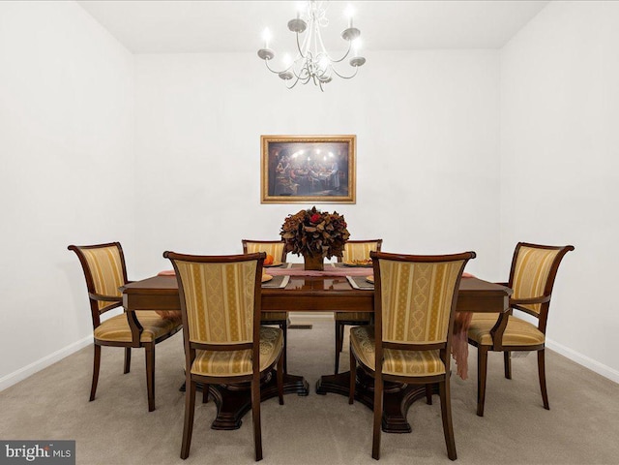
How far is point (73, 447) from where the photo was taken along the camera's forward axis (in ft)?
5.38

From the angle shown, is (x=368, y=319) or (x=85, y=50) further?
(x=85, y=50)

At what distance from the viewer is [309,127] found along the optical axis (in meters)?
3.95

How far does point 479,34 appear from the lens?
359 centimetres

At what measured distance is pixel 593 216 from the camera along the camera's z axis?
104 inches

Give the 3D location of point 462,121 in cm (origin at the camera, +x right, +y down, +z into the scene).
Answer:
(188, -136, 391)

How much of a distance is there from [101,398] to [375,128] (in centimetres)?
372

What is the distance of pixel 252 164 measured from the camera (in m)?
3.99

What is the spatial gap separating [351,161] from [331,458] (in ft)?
10.2

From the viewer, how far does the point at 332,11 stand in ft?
10.3

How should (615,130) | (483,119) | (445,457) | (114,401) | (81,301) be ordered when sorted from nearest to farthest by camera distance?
(445,457), (114,401), (615,130), (81,301), (483,119)

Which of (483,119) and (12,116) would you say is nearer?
(12,116)

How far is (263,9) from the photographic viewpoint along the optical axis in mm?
3154

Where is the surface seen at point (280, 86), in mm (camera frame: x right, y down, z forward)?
(-367, -1810, 3961)

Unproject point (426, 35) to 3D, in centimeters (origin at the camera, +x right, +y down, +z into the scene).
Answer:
(132, -222, 360)

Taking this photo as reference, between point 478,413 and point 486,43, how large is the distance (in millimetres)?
3946

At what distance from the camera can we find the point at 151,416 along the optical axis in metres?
1.92

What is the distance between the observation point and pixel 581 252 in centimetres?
275

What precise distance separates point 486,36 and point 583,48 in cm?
114

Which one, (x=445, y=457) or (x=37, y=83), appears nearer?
(x=445, y=457)

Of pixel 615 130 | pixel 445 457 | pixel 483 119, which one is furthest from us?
pixel 483 119

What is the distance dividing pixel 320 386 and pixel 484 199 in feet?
10.1

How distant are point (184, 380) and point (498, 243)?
374 centimetres
